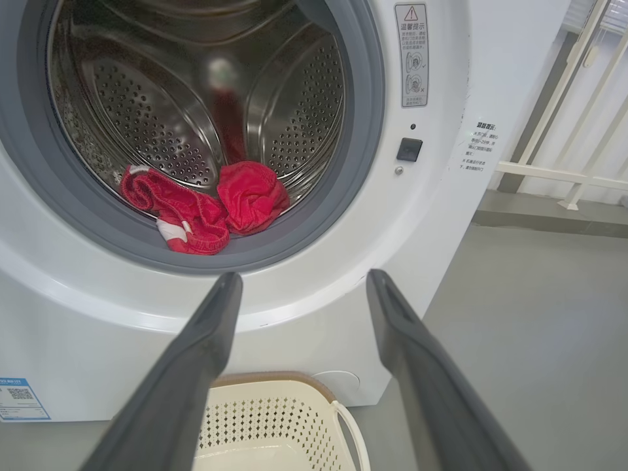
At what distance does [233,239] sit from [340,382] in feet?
0.915

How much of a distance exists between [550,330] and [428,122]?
0.777 meters

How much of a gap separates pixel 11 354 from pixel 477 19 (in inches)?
22.35

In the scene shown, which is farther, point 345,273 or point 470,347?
point 470,347

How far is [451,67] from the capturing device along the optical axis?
0.271 metres

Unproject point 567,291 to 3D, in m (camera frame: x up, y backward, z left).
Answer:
(-0.164, -0.953, -0.738)

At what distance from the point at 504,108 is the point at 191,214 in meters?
0.340

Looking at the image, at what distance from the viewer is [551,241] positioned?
1189 millimetres

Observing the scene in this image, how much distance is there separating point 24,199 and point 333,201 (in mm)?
282

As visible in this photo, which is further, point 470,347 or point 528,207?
point 528,207

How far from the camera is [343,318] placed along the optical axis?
406 millimetres

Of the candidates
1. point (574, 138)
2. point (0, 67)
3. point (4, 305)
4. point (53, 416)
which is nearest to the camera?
point (0, 67)

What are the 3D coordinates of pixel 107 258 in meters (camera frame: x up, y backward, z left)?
(-0.024, -0.317, 0.211)

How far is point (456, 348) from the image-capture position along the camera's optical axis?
71.0 cm

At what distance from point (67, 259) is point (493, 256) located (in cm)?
112.2

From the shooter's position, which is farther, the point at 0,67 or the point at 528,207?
the point at 528,207

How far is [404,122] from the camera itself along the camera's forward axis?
297 mm

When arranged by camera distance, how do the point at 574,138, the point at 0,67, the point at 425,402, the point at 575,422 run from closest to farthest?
the point at 425,402 < the point at 0,67 < the point at 575,422 < the point at 574,138

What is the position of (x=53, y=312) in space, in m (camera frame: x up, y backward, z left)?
(-0.081, -0.320, 0.273)

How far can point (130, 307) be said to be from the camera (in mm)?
355

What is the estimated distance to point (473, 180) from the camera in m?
0.326

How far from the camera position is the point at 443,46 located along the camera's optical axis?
0.262 meters

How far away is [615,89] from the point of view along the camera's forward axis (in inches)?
44.62
